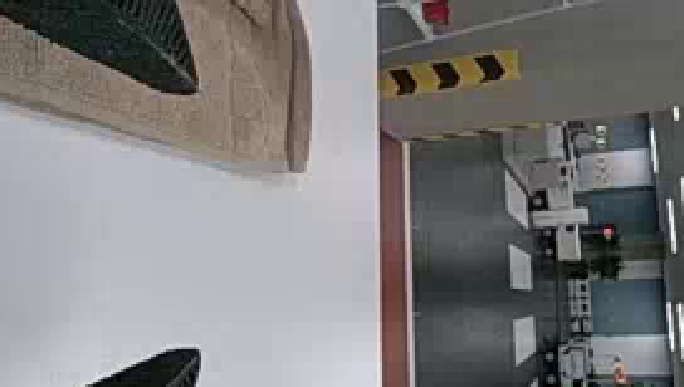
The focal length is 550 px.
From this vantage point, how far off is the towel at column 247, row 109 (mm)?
Roughly 434 millimeters from the viewpoint.
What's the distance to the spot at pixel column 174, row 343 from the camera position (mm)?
360 millimeters, roughly.
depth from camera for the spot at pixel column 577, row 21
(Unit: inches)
80.6 inches or so.
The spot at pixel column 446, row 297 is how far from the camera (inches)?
The spot at pixel column 446, row 297 sits about 151.0 inches away.
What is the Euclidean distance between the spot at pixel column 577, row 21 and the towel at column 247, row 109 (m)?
Straight line: 1.984 meters.
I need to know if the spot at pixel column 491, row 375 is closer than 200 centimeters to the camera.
No.
